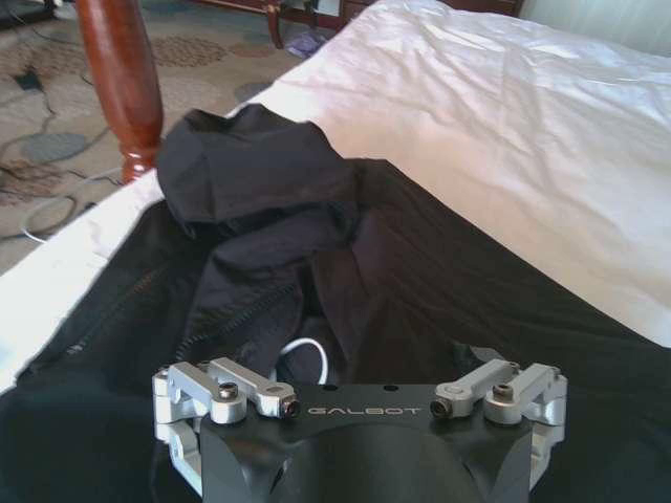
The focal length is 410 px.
distance from camera to the spot at column 534, row 28: 50 inches
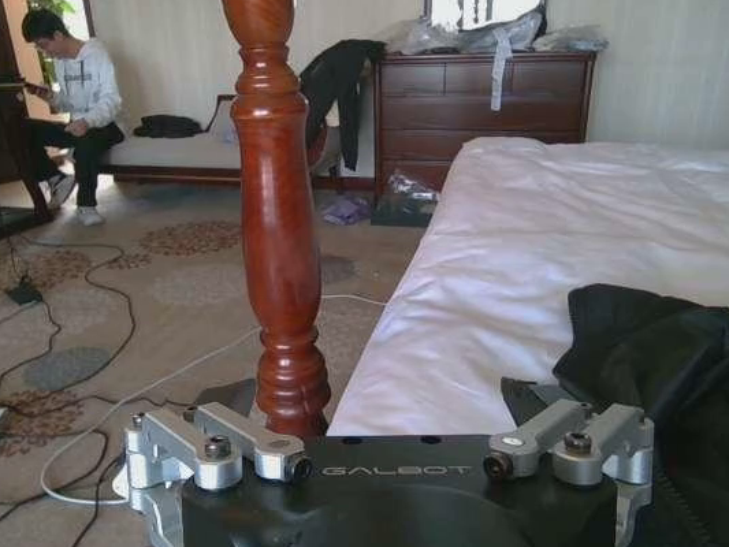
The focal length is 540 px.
distance from camera to the spot at column 307, row 7: 134 inches
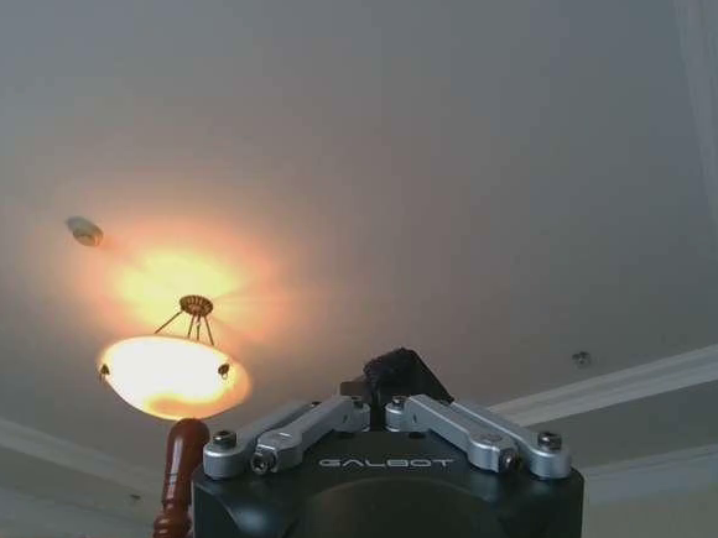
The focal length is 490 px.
distance from camera to the spot at column 220, row 94: 53 inches
